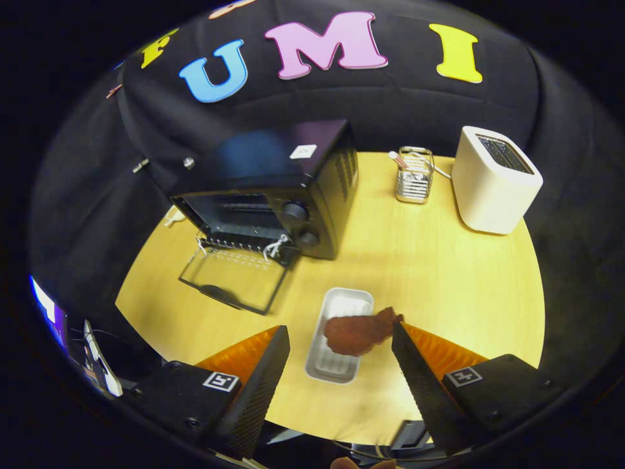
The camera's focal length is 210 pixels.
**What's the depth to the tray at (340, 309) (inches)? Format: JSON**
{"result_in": 11.9}

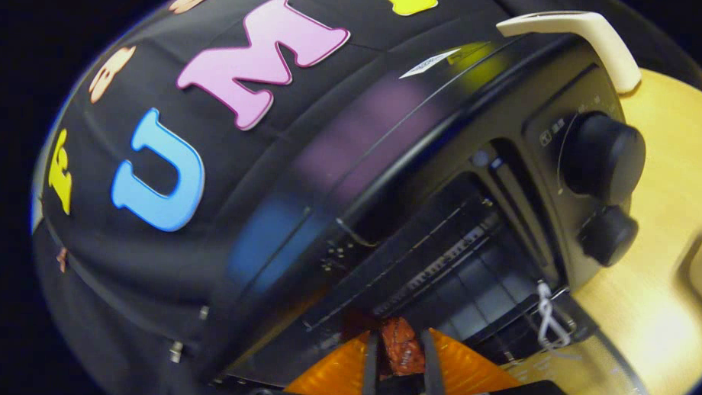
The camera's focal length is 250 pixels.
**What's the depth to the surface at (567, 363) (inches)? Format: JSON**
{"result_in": 3.4}

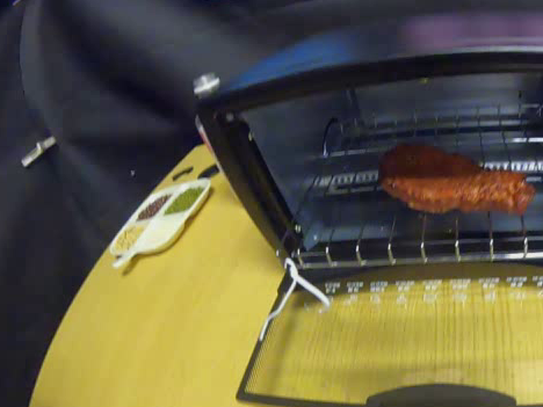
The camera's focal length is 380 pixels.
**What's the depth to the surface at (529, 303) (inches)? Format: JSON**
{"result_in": 8.3}

